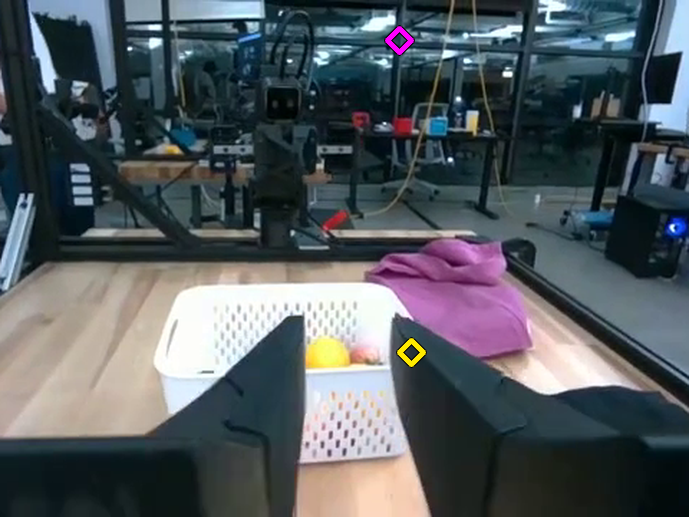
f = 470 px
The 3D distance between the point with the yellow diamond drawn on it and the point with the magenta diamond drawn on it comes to 161.3 inches.
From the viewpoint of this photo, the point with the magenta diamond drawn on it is 148.4 inches away.
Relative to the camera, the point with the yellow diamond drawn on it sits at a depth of 3.8 inches.
